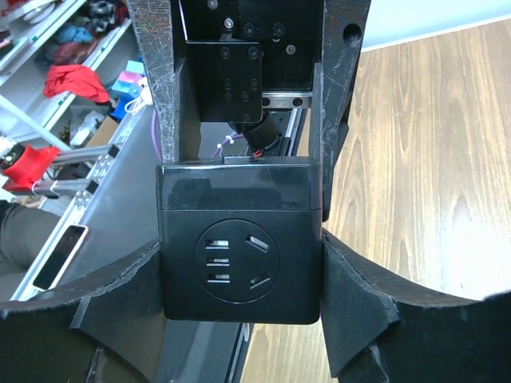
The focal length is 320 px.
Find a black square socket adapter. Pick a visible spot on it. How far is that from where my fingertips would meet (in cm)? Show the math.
Where the fingertips would meet: pixel (245, 234), depth: about 14.9 cm
Black square socket adapter: pixel (240, 217), depth: about 11.0 cm
Forward = object depth - fingertip depth = 11.0 - 14.9 = -3.9 cm
Right of the fingertips: about 0.0 cm
Down from the fingertips: about -1.1 cm
Straight-line distance = sqrt(forward^2 + right^2 + down^2) = sqrt((-3.9)^2 + 0.0^2 + (-1.1)^2) = 4.1 cm
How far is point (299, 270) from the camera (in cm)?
11.1
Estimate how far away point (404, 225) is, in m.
0.409
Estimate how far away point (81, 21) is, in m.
1.930
